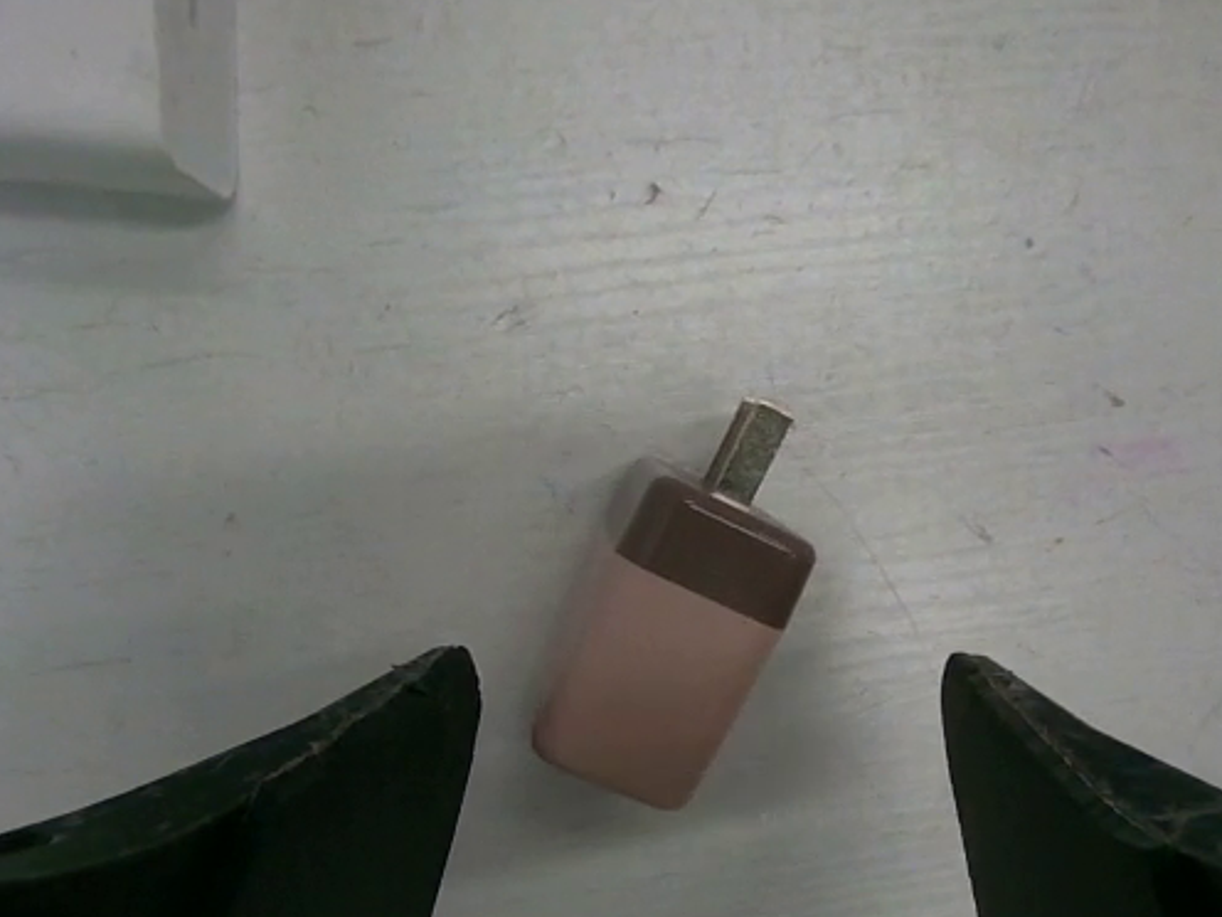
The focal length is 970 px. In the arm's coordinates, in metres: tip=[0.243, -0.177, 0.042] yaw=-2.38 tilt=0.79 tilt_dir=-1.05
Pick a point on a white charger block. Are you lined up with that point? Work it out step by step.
White charger block: pixel (104, 65)
Where the gripper would land, going straight down: (705, 675)
Offset right in the image ≈ -0.076 m
Offset up in the image ≈ 0.082 m
Image right, in the arm's axes = (cos(yaw), sin(yaw)) = (cos(-2.38), sin(-2.38)) = (-0.724, -0.690)
Image up, in the arm's axes = (-sin(yaw), cos(yaw)) = (0.690, -0.724)
Move = offset right × image right + offset up × image up = -0.076 × (-0.724, -0.690) + 0.082 × (0.690, -0.724) = (0.112, -0.007) m
New position = tip + move = (0.243, -0.177) + (0.112, -0.007) = (0.355, -0.184) m
Length of the move = √(0.112² + (-0.007)²) = 0.112 m
Lined up (within 0.02 m)? 0.112 ≥ 0.02, so no
